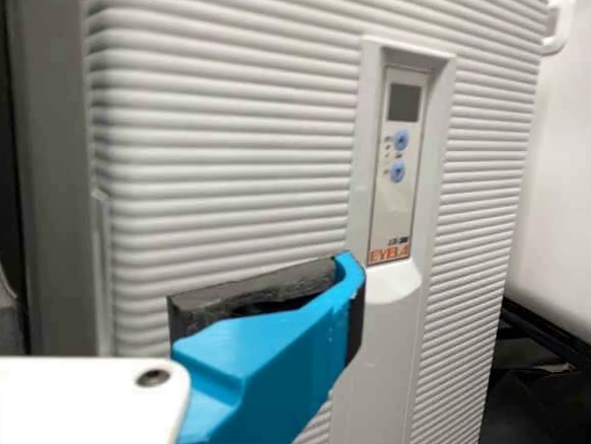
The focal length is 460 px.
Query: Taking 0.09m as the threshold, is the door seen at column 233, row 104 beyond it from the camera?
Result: yes
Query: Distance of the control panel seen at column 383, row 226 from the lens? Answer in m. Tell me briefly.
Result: Somewhere near 0.269m.
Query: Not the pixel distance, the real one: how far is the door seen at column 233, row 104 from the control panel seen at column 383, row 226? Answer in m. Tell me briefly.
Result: Around 0.119m.
